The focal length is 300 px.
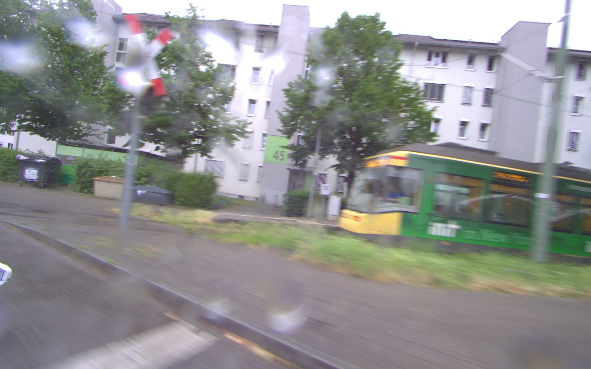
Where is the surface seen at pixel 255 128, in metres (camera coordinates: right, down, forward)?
(-3.53, -5.22, 25.68)

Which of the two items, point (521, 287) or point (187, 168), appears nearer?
point (521, 287)

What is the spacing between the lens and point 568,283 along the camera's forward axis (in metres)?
5.96

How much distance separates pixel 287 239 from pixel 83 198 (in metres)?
10.2

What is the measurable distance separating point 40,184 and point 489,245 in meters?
18.2

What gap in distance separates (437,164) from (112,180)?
12.7m

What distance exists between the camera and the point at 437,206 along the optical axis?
32.1 ft

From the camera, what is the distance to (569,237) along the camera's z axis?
9761 mm

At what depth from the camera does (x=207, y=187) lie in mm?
13997

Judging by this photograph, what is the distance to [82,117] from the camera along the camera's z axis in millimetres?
17991

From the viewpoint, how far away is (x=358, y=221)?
9.10 meters

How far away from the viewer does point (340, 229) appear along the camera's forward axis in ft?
33.0

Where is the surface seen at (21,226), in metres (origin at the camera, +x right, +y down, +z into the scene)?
(-5.67, 0.67, 6.26)

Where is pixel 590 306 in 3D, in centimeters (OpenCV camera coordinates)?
(519, 194, 537)

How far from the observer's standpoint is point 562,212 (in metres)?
9.74

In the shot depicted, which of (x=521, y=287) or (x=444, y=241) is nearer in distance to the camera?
(x=521, y=287)

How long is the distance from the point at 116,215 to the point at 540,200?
1247cm

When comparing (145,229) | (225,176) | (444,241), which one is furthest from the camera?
(225,176)

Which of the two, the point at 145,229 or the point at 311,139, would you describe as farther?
the point at 311,139

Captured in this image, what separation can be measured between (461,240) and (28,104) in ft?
66.9

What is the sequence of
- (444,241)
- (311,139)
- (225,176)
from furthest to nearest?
(225,176) → (311,139) → (444,241)

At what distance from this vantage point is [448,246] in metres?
8.96

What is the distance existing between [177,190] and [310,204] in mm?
6229
